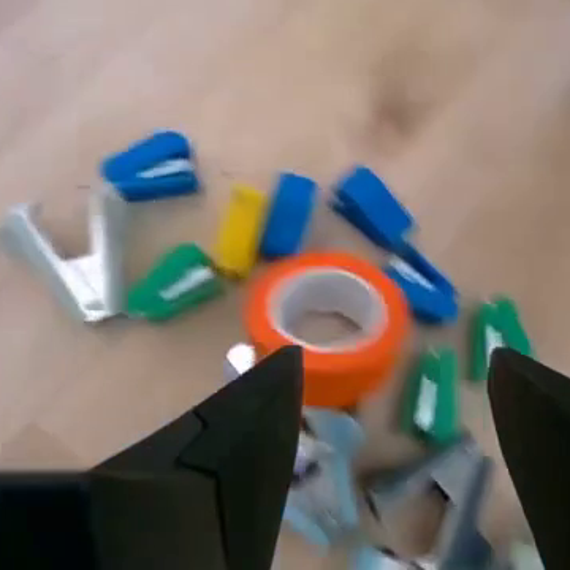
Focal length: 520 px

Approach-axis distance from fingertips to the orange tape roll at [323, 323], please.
Something like 4.5 inches.

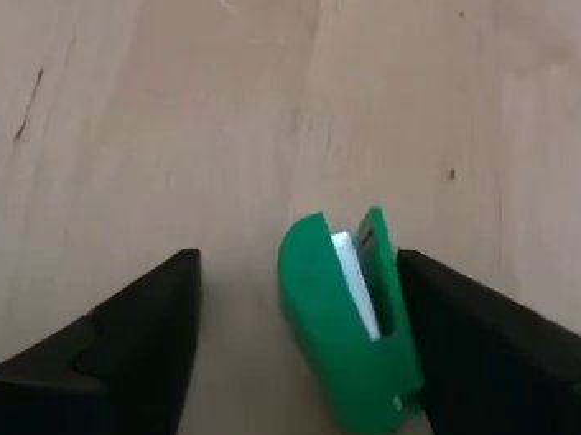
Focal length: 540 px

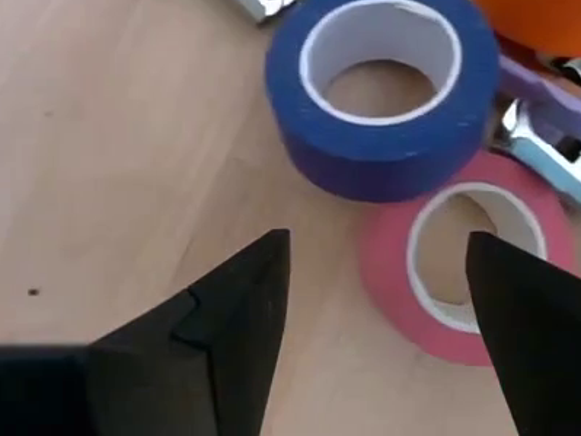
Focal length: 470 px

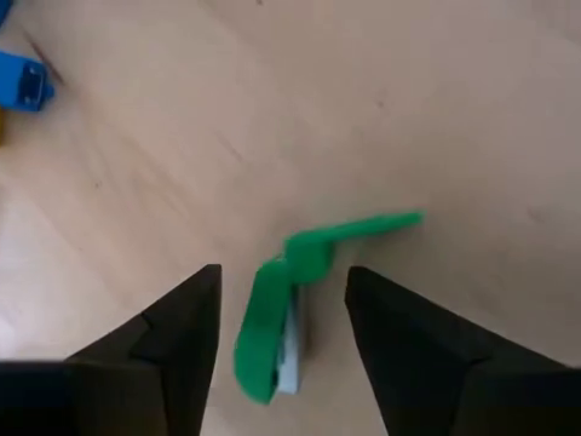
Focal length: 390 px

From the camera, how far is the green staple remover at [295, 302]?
About 4.3 inches from the camera.

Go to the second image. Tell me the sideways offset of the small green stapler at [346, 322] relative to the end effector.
I'd say 0.3 inches right.

